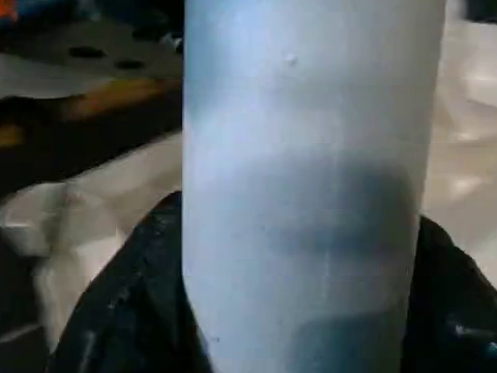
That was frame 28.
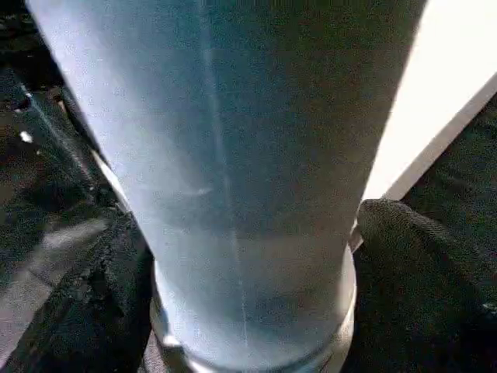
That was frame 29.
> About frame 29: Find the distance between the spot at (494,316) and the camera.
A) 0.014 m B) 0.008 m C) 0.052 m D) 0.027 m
C
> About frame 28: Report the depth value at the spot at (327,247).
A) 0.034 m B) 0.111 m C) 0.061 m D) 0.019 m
C
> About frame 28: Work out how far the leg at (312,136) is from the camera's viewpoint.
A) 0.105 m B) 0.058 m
B
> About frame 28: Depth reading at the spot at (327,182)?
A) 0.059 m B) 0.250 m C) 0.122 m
A
